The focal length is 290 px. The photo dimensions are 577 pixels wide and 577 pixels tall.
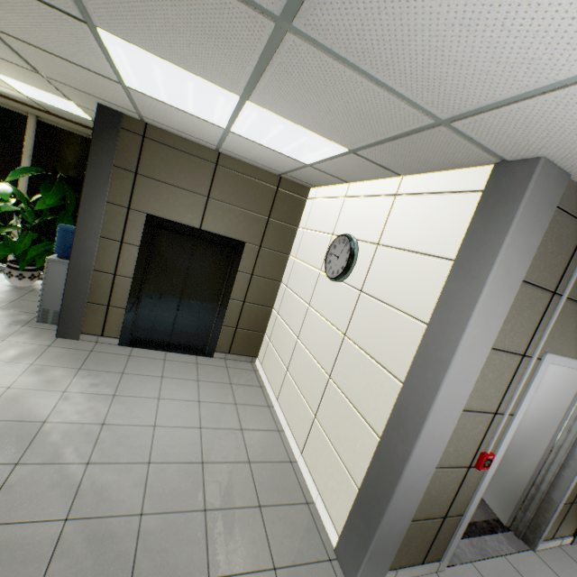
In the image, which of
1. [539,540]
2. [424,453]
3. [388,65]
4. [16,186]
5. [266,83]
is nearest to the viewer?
[388,65]

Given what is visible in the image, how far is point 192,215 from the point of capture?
4.41m

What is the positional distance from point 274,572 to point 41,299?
15.4 ft

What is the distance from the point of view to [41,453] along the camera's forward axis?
8.26 feet

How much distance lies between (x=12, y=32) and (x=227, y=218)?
2761 millimetres

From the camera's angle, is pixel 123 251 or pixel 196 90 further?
pixel 123 251

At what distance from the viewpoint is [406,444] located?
2059 mm

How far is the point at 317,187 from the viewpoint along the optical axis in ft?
15.0

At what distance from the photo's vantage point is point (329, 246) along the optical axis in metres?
3.62

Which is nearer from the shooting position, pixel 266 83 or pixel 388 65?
pixel 388 65

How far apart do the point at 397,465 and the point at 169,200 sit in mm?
4223

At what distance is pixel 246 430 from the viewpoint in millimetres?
3582

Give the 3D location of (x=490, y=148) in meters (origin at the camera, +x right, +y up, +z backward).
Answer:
(1.23, 0.85, -1.75)

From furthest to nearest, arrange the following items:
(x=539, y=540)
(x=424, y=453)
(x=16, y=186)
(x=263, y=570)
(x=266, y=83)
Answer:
(x=16, y=186) > (x=539, y=540) > (x=263, y=570) > (x=424, y=453) > (x=266, y=83)

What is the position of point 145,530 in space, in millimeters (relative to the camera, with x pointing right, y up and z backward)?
(-1083, -1835, -2188)

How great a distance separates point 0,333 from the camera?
12.9 ft

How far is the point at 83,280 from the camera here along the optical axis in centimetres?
416

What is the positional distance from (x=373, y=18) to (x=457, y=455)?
276 cm

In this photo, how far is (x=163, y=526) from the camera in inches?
88.6

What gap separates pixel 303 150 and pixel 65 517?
3662 millimetres

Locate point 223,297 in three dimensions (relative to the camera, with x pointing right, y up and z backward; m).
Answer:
(-1.10, -0.14, -4.87)

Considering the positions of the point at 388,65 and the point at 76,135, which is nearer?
the point at 388,65

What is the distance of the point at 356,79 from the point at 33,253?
6100 millimetres
